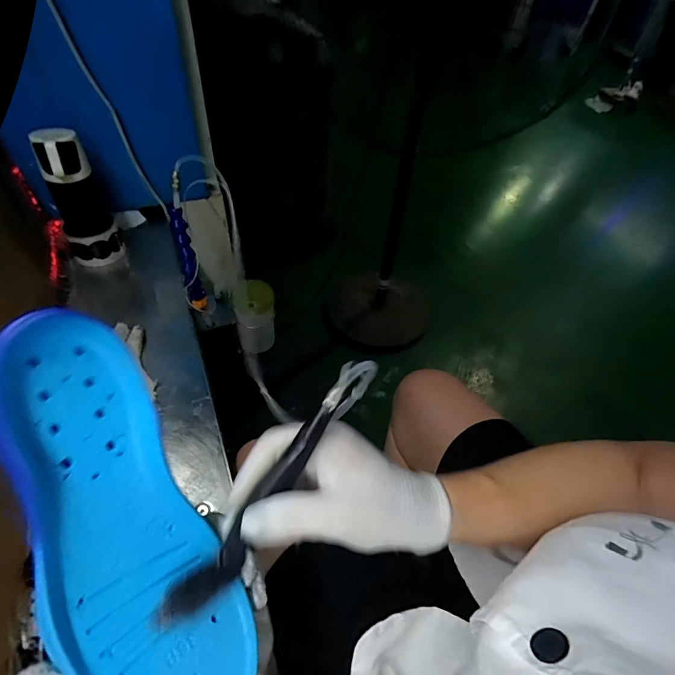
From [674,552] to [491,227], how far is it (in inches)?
99.30

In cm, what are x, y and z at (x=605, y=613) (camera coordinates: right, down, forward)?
(13.2, 13.5, 20.0)

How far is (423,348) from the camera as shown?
167.3cm

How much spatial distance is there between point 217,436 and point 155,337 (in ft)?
0.611

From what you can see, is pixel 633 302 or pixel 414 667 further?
pixel 633 302

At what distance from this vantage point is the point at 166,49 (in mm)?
594

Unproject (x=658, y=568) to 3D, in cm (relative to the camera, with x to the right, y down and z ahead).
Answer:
(15.8, 11.4, 20.1)

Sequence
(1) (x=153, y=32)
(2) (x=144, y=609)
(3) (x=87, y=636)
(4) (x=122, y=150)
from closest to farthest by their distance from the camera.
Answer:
(3) (x=87, y=636) → (2) (x=144, y=609) → (1) (x=153, y=32) → (4) (x=122, y=150)

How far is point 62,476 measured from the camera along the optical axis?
9.12 inches

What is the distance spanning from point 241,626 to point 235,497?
3.74 inches

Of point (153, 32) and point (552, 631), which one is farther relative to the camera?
point (153, 32)

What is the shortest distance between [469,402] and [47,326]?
54.0cm

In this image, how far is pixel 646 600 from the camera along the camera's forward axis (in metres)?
0.194

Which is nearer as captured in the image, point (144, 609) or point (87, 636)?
point (87, 636)

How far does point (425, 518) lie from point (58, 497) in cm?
21.2

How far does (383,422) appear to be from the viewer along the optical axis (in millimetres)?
1478

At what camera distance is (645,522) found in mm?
223

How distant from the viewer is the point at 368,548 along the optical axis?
237mm

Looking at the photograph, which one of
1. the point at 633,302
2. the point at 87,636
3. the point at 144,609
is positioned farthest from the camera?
the point at 633,302

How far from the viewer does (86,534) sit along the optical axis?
232 mm

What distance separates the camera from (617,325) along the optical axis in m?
1.983

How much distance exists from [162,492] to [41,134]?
51.6 cm

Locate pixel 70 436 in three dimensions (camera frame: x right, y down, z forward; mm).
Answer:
(-158, 59, 241)
